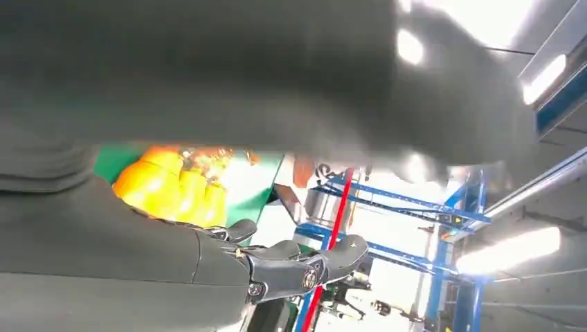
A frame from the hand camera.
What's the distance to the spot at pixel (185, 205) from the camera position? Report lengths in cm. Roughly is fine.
Close to 45 cm.
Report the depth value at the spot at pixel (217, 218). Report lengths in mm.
Around 537 mm.
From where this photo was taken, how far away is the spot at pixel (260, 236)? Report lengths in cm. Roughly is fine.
About 97 cm from the camera.
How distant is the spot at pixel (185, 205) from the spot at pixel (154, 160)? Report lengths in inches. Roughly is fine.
Roughly 3 in.
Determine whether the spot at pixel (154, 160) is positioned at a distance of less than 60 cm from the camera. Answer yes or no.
Yes.
